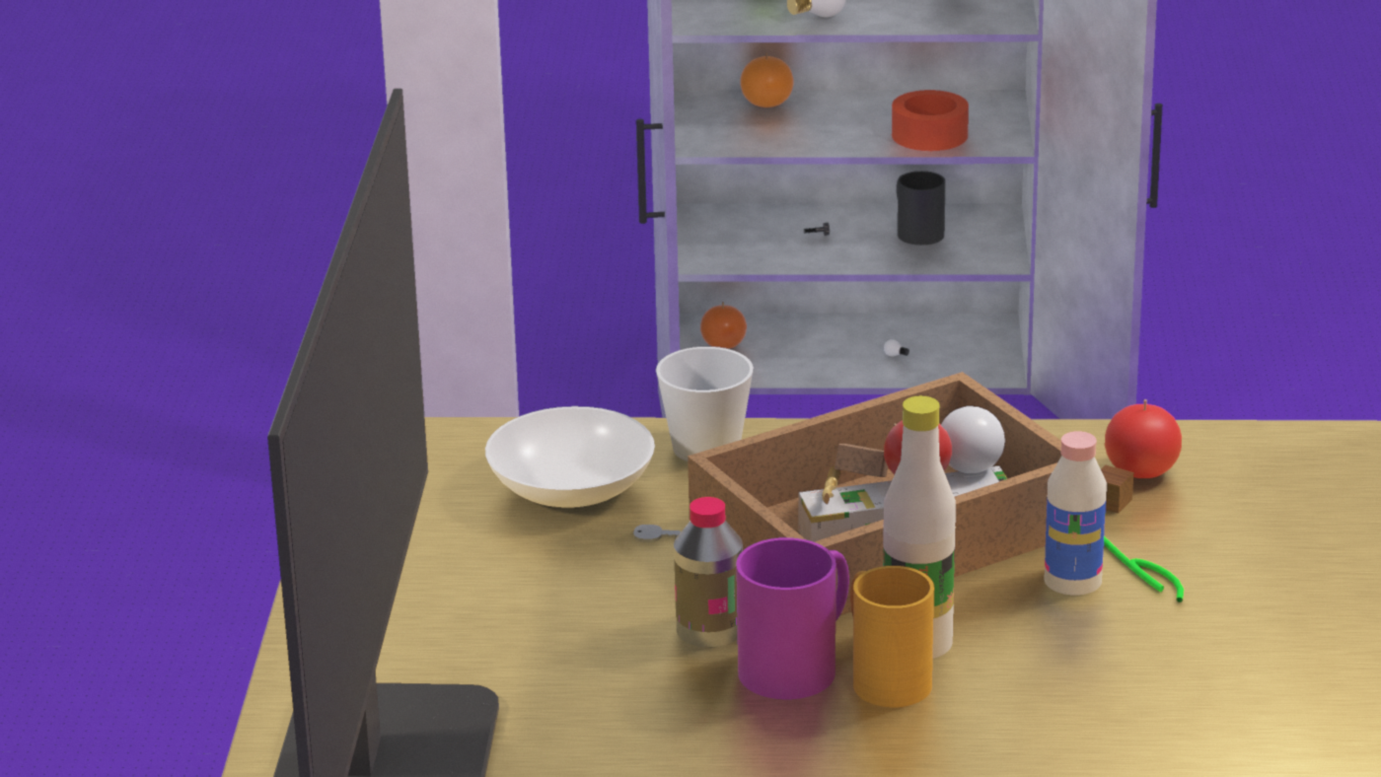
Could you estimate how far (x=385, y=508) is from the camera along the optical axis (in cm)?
258.9

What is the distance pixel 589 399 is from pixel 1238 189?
1270 mm

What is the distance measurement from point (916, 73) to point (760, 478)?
194.4 centimetres

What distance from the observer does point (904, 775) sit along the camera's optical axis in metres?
2.599

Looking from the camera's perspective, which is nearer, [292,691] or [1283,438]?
[292,691]

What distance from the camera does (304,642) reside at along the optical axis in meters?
2.240

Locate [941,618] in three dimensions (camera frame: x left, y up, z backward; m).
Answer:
(-0.212, -0.195, -2.735)

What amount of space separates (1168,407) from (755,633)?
2.154 metres

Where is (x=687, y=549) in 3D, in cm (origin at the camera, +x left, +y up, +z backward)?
(0.3, -13.7, -273.9)

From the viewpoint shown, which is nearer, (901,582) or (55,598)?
(901,582)

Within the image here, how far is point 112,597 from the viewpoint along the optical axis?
4322 mm

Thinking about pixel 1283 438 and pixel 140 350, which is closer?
pixel 1283 438

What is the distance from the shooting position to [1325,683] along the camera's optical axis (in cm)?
270.3

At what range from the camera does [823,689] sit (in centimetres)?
270.9

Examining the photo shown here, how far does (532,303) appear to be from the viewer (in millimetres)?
5068

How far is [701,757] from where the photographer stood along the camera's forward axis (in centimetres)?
262.7

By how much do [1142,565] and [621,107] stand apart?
9.813 feet
